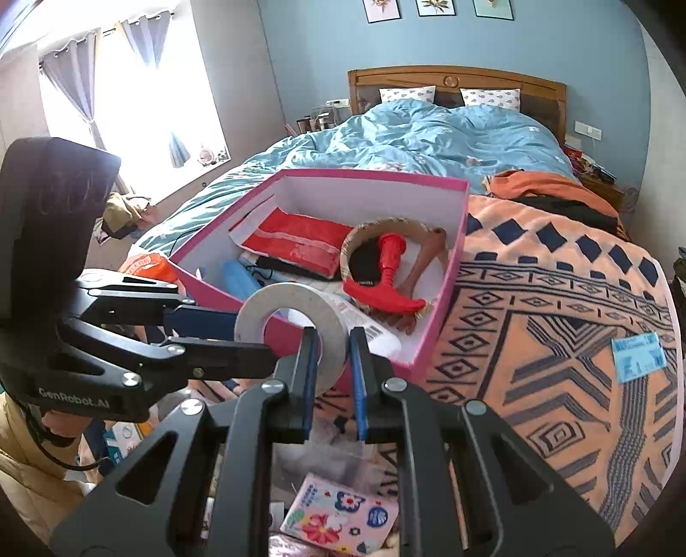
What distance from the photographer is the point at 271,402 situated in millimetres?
71

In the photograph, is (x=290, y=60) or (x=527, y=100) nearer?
(x=527, y=100)

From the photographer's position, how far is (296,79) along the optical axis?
7.270 ft

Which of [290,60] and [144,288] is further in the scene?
[290,60]

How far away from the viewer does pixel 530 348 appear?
0.21m

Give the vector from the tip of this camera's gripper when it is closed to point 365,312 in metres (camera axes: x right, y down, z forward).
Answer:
(0.033, 0.009, 0.141)

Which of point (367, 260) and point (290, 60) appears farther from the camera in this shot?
point (290, 60)

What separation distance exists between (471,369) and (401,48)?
91.92 inches

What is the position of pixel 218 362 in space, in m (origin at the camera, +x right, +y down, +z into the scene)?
(-0.051, 0.041, 0.104)

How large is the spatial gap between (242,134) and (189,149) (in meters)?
0.56

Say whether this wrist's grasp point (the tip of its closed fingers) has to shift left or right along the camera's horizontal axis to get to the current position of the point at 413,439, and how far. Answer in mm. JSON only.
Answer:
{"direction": "right", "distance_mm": 20}

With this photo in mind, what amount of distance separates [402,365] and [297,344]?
87 millimetres

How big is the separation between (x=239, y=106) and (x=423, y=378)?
2.75 metres

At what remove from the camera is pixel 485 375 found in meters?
0.21

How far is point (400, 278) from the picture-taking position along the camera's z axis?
0.31 m

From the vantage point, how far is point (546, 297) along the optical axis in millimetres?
247

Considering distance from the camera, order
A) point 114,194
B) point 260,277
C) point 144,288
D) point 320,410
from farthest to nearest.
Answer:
point 114,194, point 260,277, point 320,410, point 144,288

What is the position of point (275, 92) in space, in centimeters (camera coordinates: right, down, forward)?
(-63.3, -195.5, 240.5)

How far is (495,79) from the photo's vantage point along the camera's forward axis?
47.67 inches

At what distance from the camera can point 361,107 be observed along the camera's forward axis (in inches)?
77.66

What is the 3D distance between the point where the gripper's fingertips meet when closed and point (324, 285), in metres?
0.20

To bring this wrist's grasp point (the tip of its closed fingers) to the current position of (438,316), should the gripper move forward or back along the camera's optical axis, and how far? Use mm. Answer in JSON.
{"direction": "forward", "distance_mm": 61}

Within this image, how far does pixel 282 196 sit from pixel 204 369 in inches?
14.31

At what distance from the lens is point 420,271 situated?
0.29m

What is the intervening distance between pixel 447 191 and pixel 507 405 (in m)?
0.25

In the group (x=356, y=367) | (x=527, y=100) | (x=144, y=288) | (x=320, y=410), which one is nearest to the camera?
(x=356, y=367)

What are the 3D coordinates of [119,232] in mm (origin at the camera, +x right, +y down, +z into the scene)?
(-1657, -289, 1557)
